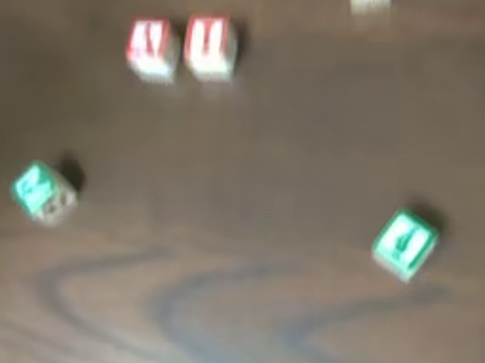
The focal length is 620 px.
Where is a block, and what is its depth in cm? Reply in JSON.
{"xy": [404, 244], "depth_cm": 38.4}
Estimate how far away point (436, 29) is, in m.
0.448
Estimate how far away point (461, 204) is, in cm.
41.1
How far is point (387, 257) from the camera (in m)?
0.384
